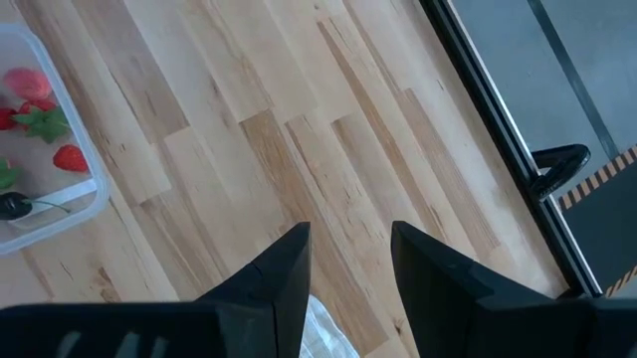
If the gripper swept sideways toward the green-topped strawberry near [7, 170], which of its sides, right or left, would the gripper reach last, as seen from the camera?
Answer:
left
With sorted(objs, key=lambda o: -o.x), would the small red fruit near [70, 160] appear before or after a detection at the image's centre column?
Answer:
after
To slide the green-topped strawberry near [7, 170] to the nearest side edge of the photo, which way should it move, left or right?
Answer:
left
